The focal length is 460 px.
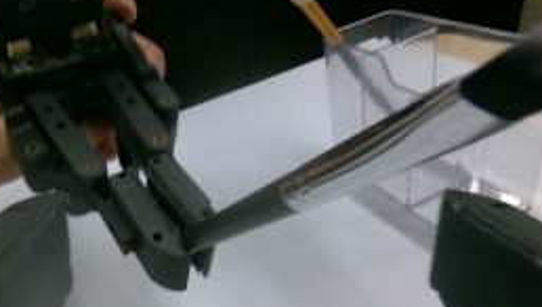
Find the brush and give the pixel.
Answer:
(385,150)

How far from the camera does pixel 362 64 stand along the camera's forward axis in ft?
0.951

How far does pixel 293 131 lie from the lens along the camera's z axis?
0.421 m

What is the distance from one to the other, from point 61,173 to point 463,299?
0.129 metres

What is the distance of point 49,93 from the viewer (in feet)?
0.560

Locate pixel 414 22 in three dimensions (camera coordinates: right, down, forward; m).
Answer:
(0.092, -0.085, 0.318)

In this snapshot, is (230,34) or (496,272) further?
(230,34)

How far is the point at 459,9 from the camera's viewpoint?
1155 millimetres

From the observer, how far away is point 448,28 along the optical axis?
11.79 inches

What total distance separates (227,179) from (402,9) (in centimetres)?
84.5

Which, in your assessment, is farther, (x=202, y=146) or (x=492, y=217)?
(x=202, y=146)

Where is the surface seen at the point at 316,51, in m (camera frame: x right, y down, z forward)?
(0.092, -0.216, 1.012)

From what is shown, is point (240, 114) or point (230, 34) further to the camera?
point (230, 34)

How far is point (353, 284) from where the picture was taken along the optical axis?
26.0cm

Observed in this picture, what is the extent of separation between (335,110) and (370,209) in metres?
0.076

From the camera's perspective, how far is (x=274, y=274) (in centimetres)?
27.4

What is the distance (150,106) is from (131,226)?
57mm

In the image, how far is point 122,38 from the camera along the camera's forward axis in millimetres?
192
